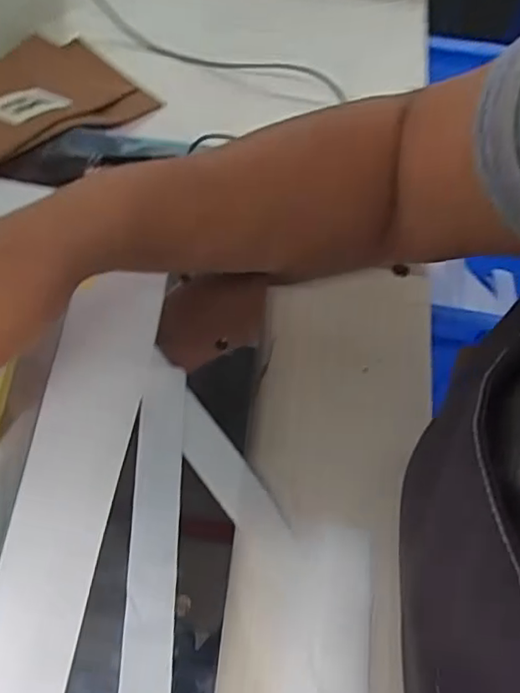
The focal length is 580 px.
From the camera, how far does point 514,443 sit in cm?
22.0

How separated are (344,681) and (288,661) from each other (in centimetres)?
2.8

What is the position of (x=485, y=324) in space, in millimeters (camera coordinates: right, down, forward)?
(168, -8, 490)

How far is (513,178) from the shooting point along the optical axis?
0.305 m

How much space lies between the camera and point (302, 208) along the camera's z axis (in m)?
0.362

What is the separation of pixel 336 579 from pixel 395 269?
0.229 meters

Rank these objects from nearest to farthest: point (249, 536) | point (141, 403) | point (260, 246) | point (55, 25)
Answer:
point (249, 536) < point (141, 403) < point (260, 246) < point (55, 25)

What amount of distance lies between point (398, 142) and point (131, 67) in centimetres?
28.6

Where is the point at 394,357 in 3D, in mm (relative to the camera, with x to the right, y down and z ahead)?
(82, 13, 389)

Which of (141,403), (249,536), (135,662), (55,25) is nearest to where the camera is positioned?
(135,662)

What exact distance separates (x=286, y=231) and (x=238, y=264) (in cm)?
3.3

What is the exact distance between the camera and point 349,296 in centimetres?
42.7

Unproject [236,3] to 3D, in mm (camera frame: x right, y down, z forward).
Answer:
(-31, -297, 609)

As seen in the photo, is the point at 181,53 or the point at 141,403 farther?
the point at 181,53

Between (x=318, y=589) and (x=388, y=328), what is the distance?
189mm

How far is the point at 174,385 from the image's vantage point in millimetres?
332

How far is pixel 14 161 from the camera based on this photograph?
1.368ft

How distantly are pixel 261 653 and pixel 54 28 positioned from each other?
51.8 centimetres

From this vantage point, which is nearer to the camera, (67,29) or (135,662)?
(135,662)

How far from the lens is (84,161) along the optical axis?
1.406 feet

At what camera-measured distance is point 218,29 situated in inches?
22.86

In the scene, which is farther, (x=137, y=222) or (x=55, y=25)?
(x=55, y=25)

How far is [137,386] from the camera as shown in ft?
1.080
